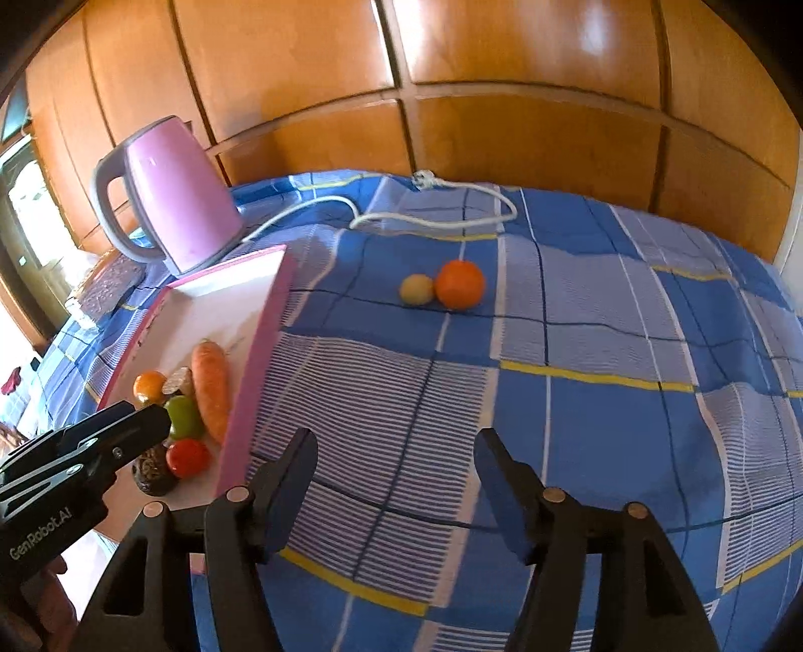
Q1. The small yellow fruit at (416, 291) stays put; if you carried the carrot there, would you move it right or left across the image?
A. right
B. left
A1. A

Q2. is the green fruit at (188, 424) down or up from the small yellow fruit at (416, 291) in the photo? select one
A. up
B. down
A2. B

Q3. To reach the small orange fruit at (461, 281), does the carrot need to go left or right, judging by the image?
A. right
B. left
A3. A

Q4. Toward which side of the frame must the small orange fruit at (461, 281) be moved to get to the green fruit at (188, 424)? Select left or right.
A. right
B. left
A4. B

